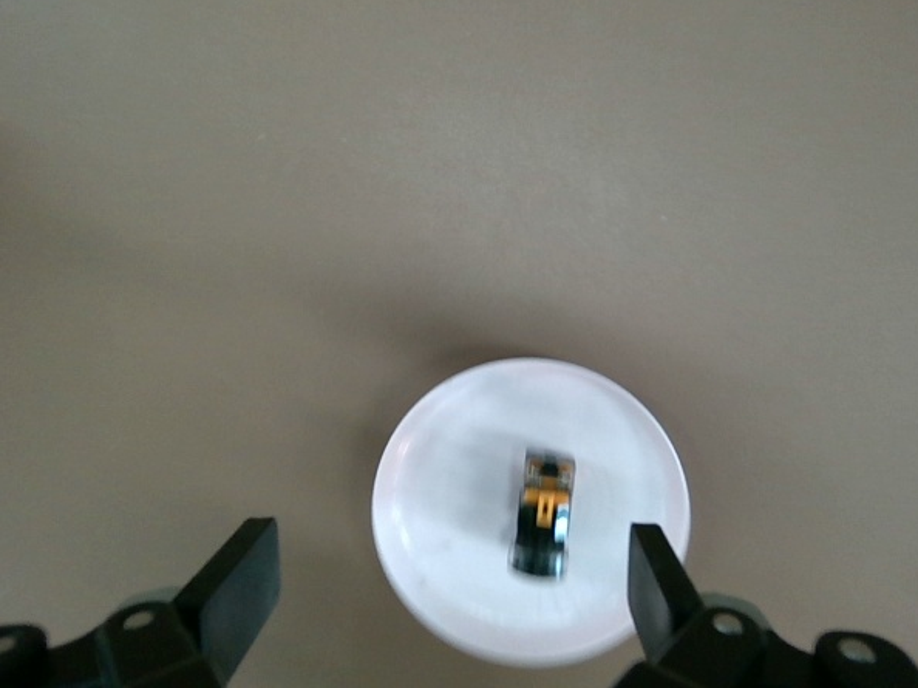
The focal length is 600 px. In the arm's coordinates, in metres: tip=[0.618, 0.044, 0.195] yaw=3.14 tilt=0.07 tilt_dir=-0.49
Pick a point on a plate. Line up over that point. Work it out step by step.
Plate: at (448, 483)
Going straight down, the gripper lands at: (496, 395)
Offset right in the picture ≈ -0.029 m
Offset up in the picture ≈ -0.054 m
Picture right, in the arm's axes = (cos(yaw), sin(yaw)) = (cos(3.14), sin(3.14)) = (-1.000, 0.002)
Picture up, in the arm's axes = (-sin(yaw), cos(yaw)) = (-0.002, -1.000)
Move = offset right · picture right + offset up · picture up = -0.029 · (-1.000, 0.002) + (-0.054) · (-0.002, -1.000) = (0.029, 0.054) m
Target = tip + move = (0.618, 0.044) + (0.029, 0.054) = (0.647, 0.098) m
Length of the move = √(0.029² + 0.054²) = 0.061 m
Lined up before the move (within 0.02 m)? 0.061 ≥ 0.02, so no
